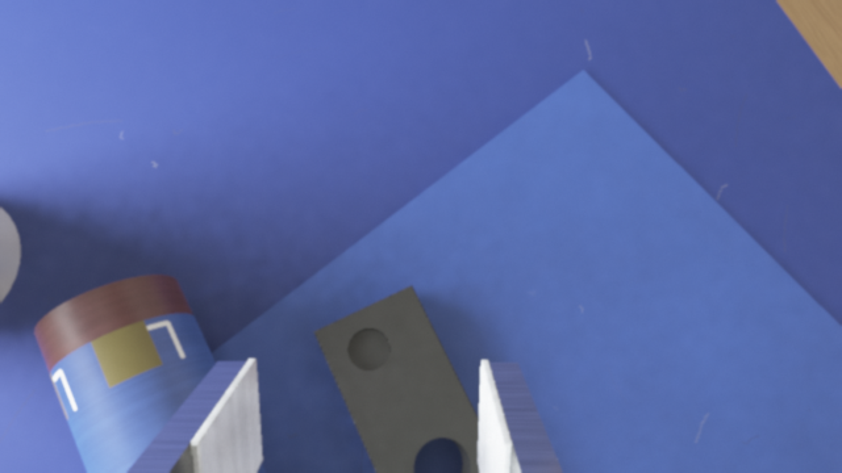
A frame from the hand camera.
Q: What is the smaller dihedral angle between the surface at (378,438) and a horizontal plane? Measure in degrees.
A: ~0 degrees.
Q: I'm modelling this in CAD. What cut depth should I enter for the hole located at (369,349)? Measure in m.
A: ~0.004 m.
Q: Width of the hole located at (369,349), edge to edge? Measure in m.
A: ~0.015 m.
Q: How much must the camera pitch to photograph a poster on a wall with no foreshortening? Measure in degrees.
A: ~72 degrees.
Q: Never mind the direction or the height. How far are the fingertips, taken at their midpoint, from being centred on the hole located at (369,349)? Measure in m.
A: ~0.020 m.
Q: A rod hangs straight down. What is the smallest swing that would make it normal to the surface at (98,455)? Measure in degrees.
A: ~34 degrees.
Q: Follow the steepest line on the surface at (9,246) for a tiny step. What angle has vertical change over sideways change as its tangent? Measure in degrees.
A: ~90 degrees.
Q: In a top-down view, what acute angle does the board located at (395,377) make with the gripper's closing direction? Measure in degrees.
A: ~63 degrees.
